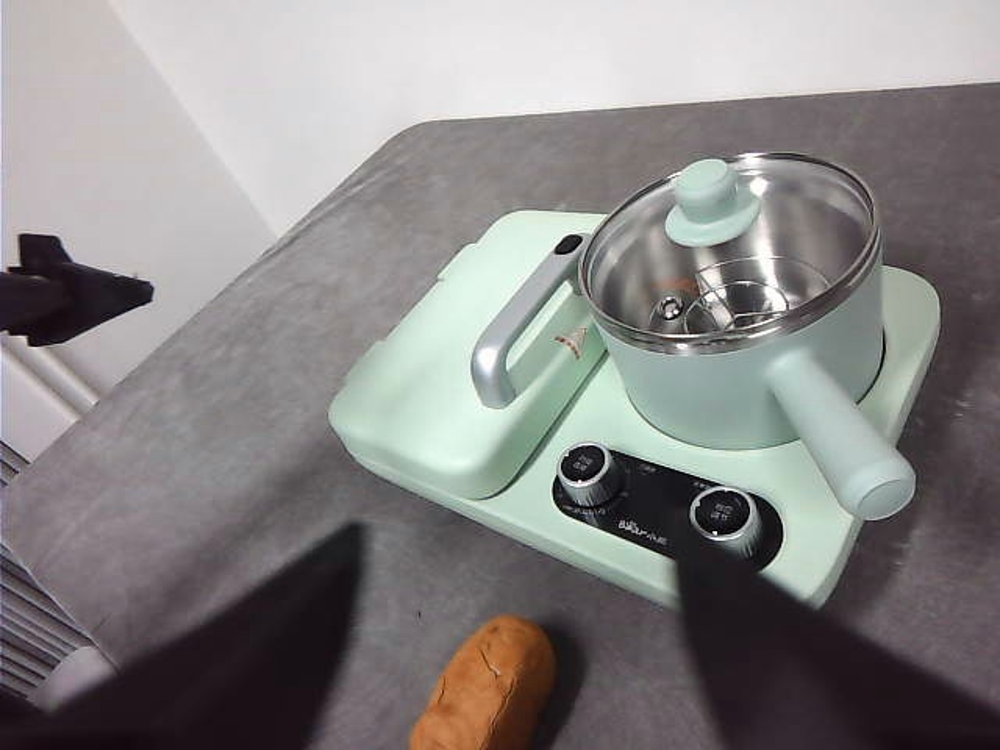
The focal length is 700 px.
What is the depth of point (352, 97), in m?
1.125
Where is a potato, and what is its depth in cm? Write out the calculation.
Pixel: (494, 686)
Opposite edges: (443, 672), (537, 718)
Size in pixels = √((537 - 443)² + (718 - 672)²) = 105 px
True size ≈ 5.5 cm
Distance = focal length · true size / size in pixels = 700 · 5.5 / 105 = 36.7 cm
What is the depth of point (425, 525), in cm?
51.6
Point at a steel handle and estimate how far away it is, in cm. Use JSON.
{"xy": [491, 378], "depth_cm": 42.7}
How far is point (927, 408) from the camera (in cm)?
42.6
